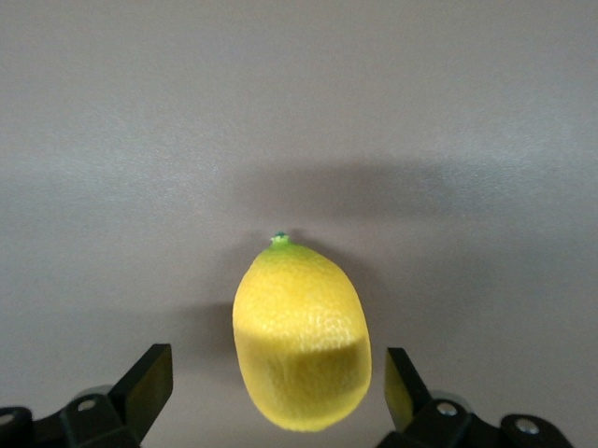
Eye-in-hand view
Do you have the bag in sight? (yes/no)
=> no
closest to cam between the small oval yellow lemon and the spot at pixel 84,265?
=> small oval yellow lemon
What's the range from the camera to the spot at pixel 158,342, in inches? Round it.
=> 8
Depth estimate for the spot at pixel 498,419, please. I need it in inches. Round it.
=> 8
